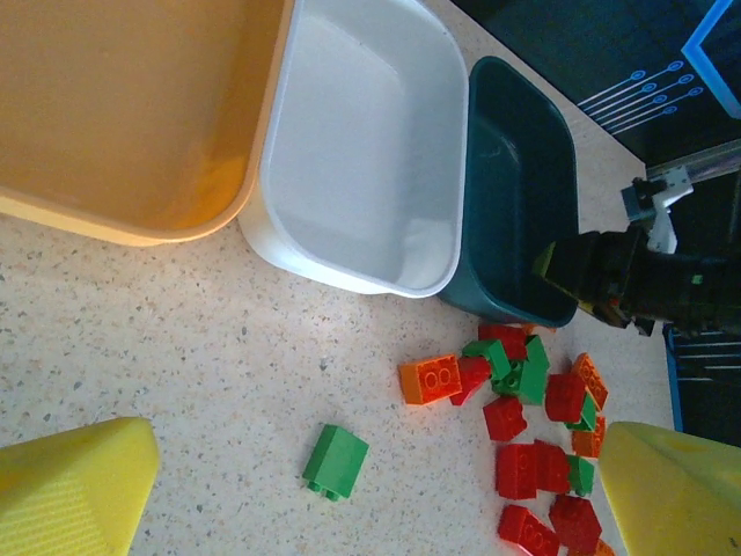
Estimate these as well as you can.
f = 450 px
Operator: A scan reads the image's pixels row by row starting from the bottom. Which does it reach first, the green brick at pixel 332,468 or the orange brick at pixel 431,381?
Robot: the green brick
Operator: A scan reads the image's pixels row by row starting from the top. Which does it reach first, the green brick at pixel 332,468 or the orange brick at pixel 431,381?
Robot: the orange brick
